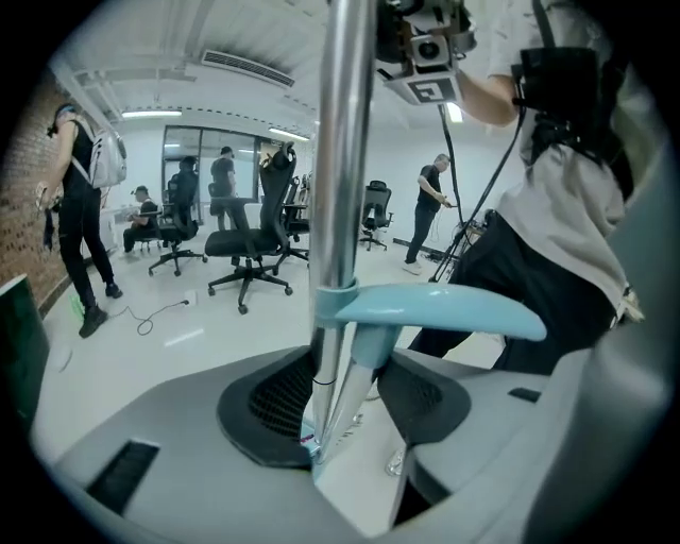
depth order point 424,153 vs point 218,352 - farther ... Point 424,153.
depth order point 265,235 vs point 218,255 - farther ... Point 265,235.
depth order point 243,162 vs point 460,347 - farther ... Point 243,162.
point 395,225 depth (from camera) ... 370.0 cm.
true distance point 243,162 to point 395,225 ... 469.9 cm.
